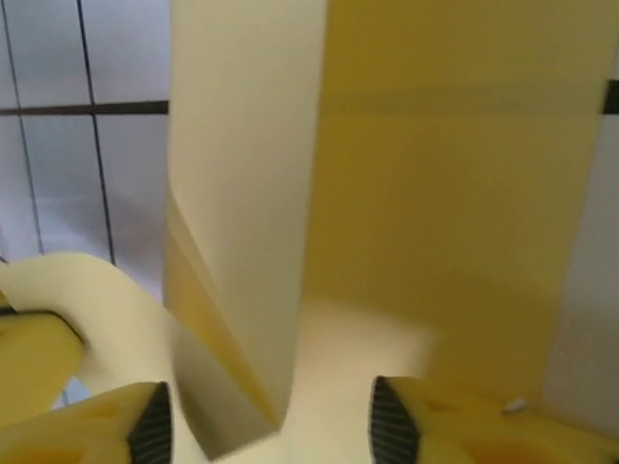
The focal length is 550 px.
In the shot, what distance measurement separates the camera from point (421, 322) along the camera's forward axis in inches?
3.76

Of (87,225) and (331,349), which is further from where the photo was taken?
(87,225)

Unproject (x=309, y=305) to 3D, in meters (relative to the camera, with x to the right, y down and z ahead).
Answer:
(0.000, 0.015, 0.117)

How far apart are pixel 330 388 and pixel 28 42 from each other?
0.662 ft

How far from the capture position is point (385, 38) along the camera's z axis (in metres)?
0.088

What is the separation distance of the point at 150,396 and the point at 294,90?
62 mm

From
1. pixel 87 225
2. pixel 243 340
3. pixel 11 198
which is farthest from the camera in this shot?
pixel 11 198

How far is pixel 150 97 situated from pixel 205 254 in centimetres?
4.8

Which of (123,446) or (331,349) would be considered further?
(331,349)

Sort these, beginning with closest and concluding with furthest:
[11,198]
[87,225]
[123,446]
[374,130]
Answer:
[123,446] → [374,130] → [87,225] → [11,198]

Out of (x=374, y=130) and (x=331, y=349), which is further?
(x=331, y=349)

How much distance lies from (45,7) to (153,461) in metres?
0.189

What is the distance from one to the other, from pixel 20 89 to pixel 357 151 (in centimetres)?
21.7

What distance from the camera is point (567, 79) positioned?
2.74 inches

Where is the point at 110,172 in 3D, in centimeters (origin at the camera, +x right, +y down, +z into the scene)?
(-6.9, -2.1, 18.4)

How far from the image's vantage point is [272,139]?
0.375 ft

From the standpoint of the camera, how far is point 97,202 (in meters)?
0.199

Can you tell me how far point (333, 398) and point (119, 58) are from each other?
116 millimetres

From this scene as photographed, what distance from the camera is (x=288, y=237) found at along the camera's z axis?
117 millimetres

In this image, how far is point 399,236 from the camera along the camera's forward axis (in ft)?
0.311

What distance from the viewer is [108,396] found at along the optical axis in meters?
0.081

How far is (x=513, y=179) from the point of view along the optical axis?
0.078 metres

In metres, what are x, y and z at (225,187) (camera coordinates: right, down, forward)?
(-0.021, -0.011, 0.131)
